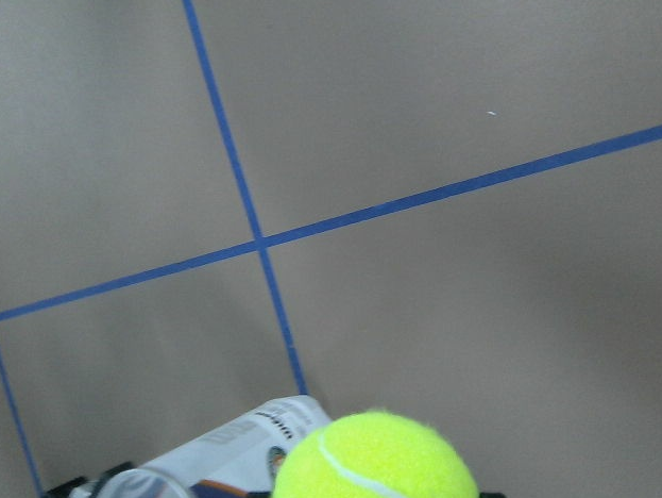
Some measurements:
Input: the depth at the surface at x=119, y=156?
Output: 20.3 inches from the camera.
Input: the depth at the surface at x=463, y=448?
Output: 17.0 inches from the camera.
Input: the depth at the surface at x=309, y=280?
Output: 18.1 inches from the camera.
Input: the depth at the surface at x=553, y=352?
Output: 15.8 inches from the camera.
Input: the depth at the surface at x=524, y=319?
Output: 15.9 inches from the camera.
